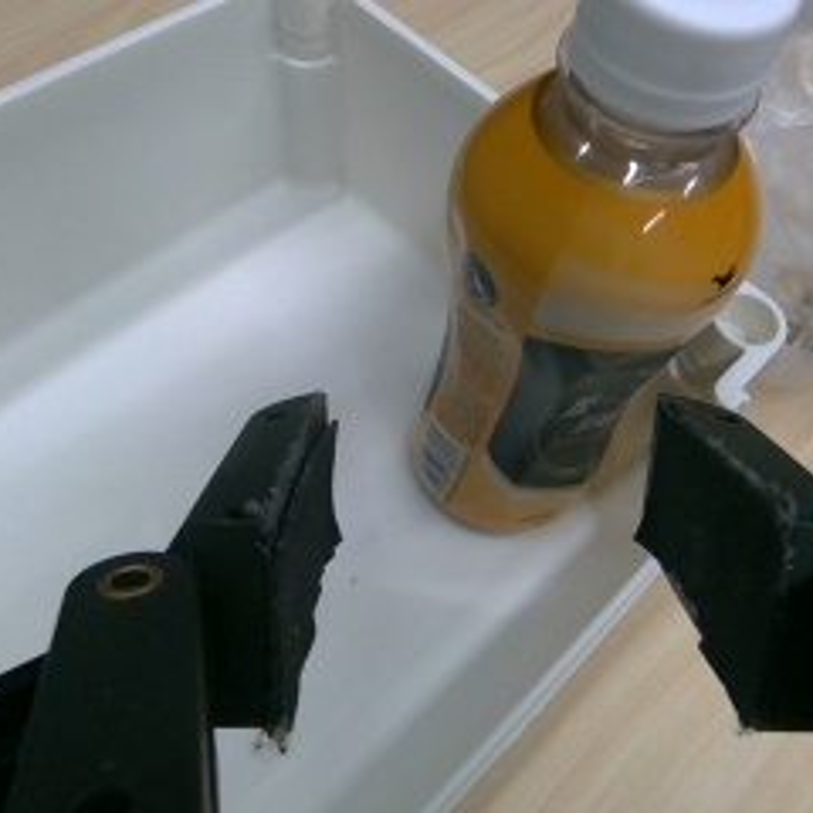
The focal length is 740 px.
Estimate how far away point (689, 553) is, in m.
0.09
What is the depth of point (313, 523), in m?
0.09
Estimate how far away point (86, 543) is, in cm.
22.4
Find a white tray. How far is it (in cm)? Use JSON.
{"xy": [130, 255], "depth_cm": 26.3}
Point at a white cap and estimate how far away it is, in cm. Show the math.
Position in the image: (669, 59)
Edge pixels: (570, 66), (770, 66)
Span in pixels = 770 - 570 = 200 px
True span ≈ 2.8 cm
Depth = focal length × true span / span in pixels = 740 × 2.8 / 200 = 10.4 cm
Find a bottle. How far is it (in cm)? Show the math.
Position in the image: (604, 218)
Edge pixels: (450, 231), (736, 282)
Span in pixels = √((736 - 450)² + (282 - 231)²) = 291 px
True span ≈ 5.2 cm
Depth = focal length × true span / span in pixels = 740 × 5.2 / 291 = 13.2 cm
